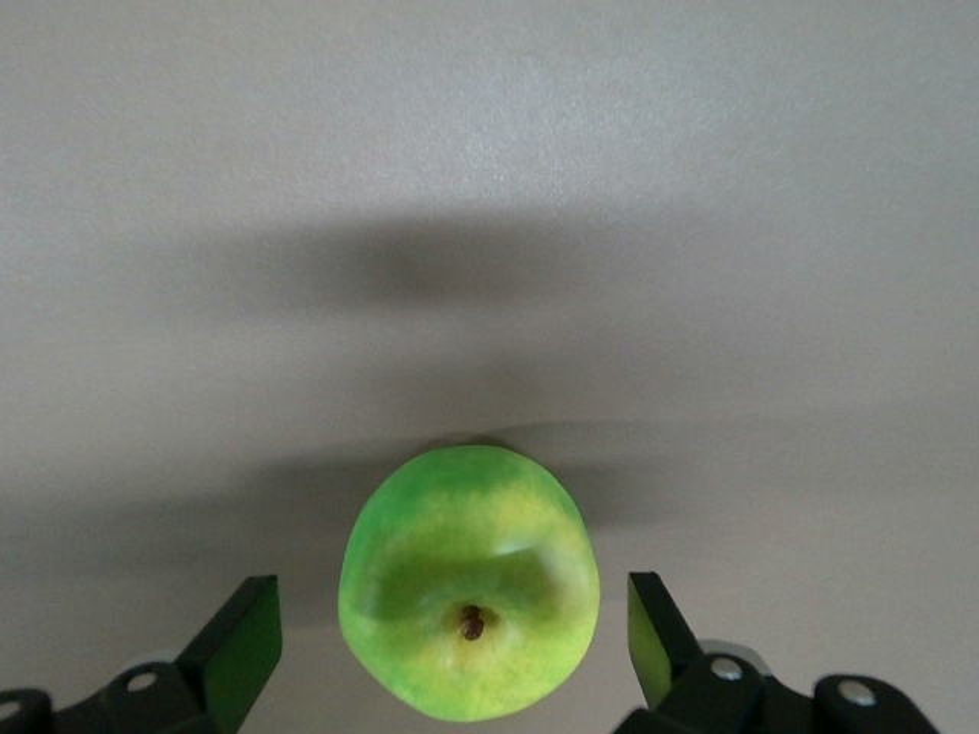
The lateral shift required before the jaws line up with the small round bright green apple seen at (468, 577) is 0.4 centimetres right.
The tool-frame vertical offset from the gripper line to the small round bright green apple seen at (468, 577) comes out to 0.3 centimetres up.
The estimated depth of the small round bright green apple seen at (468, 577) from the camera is 16.2 centimetres.
